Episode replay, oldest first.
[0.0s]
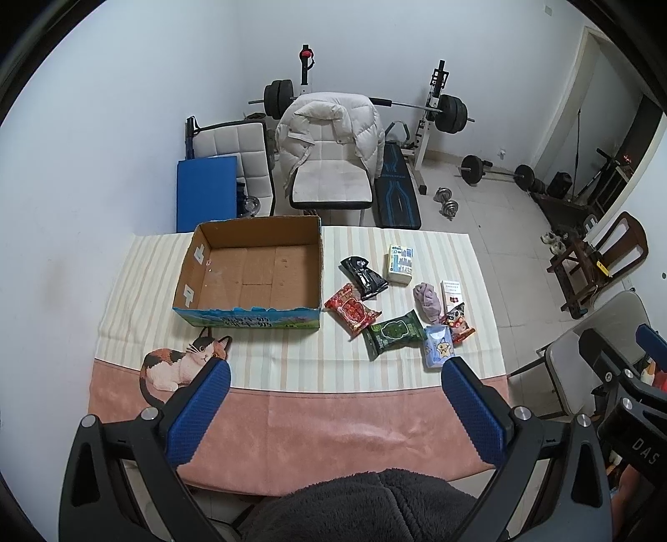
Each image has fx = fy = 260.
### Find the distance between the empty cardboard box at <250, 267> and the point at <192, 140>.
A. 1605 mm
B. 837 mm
B

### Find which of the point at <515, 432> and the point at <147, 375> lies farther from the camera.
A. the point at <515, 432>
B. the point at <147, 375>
B

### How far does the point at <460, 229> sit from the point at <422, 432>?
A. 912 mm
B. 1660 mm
B

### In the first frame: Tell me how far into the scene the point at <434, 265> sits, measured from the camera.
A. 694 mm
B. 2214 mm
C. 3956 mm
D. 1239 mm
A

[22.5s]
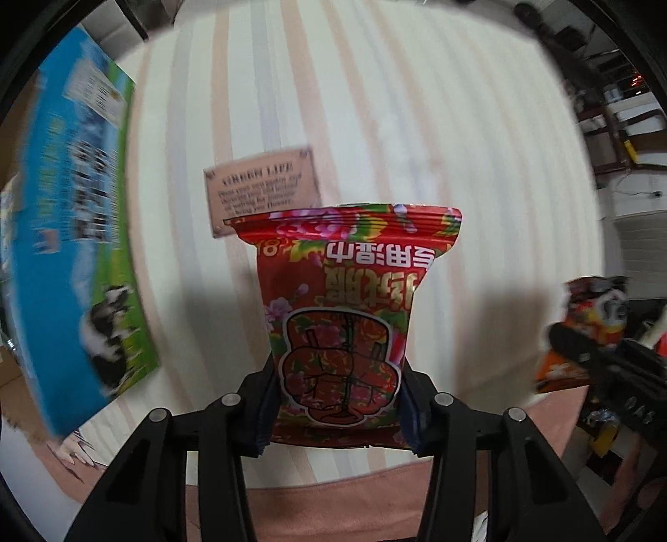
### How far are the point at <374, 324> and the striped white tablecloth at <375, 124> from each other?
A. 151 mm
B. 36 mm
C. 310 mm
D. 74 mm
A

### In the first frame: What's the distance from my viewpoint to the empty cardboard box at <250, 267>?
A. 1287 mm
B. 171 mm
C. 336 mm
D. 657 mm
D

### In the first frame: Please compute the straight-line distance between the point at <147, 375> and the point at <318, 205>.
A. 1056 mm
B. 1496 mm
A

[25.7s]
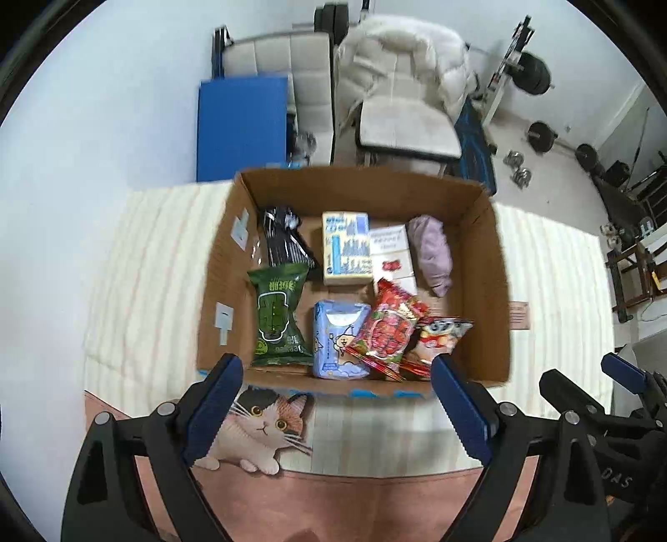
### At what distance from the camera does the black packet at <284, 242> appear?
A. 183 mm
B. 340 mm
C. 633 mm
B

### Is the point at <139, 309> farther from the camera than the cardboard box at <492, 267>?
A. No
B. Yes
B

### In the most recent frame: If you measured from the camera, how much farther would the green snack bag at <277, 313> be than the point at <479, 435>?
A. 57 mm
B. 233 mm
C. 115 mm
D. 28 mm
B

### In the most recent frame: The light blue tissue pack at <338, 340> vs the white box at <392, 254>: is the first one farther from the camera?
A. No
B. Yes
A

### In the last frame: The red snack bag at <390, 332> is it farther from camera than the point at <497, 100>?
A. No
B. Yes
A

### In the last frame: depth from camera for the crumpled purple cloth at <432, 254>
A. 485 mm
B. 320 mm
B

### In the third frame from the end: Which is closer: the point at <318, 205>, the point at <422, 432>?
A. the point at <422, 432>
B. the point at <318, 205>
A

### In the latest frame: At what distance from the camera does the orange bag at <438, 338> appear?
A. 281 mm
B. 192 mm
A

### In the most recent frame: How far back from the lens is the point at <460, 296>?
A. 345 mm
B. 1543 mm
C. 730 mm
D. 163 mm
A

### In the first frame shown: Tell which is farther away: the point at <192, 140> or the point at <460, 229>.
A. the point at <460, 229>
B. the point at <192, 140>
A

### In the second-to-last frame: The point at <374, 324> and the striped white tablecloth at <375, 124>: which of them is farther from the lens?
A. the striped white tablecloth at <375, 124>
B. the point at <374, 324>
A

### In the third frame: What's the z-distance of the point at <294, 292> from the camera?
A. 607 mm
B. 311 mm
B

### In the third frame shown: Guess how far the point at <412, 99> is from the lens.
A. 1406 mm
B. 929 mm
B

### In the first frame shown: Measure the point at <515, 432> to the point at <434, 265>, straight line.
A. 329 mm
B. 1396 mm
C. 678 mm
C

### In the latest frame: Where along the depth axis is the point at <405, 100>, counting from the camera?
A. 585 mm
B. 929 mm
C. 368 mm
B

